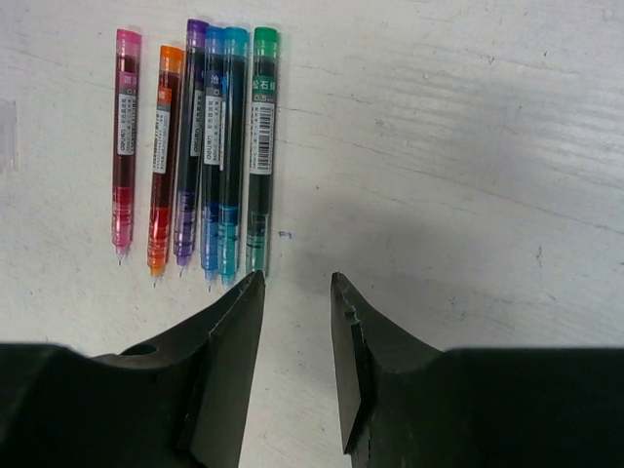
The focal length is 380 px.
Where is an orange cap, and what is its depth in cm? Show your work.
Location: (172, 56)
Edges: (169, 71), (173, 47)
Apparent size = √((173 − 169)² + (71 − 47)²) = 24 px
Real size ≈ 1.1 cm
Distance = focal length × real size / apparent size = 380 × 1.1 / 24 = 17.4 cm
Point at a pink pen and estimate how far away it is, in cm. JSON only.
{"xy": [129, 41], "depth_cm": 18.0}
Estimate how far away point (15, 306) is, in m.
0.282
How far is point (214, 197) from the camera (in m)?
0.179
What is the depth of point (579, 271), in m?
0.135
